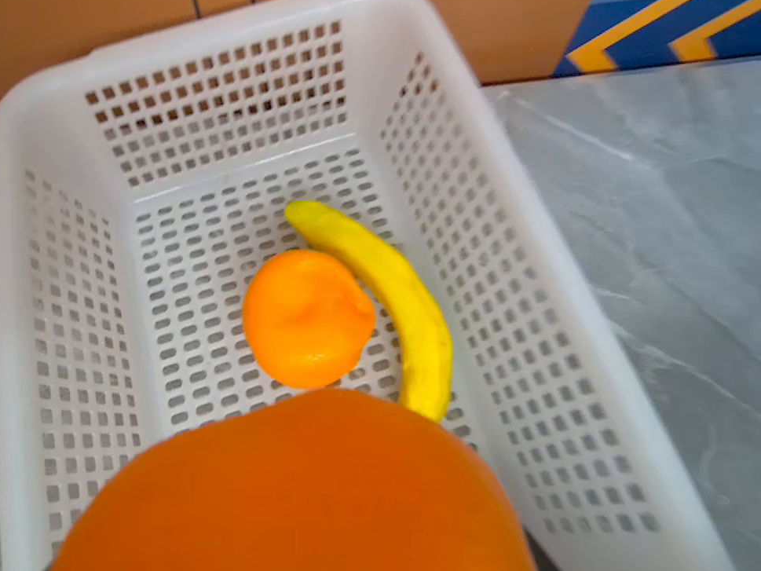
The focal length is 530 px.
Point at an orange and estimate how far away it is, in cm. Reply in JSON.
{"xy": [308, 308], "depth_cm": 29.1}
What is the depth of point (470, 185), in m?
0.293
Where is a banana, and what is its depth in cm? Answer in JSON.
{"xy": [323, 226], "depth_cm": 33.9}
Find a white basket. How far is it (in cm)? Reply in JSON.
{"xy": [156, 148], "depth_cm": 35.9}
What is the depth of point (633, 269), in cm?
35.5
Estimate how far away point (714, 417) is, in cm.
31.5
